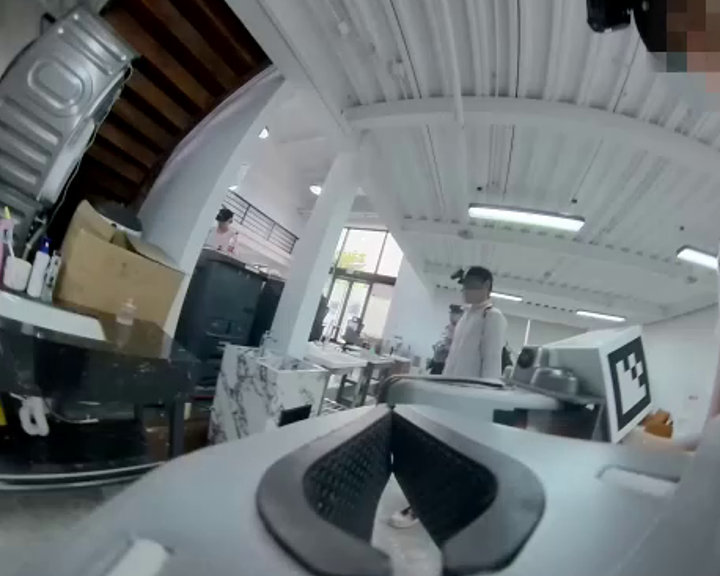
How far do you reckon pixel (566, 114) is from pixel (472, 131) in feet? 2.7 feet
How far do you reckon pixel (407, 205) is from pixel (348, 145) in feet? 4.7 feet
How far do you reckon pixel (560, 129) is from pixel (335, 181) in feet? 6.4 feet
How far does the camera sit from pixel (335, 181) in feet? 7.1 feet
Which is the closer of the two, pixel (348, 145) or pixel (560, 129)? pixel (560, 129)
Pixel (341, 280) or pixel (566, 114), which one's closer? pixel (566, 114)
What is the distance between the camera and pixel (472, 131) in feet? 5.7 feet
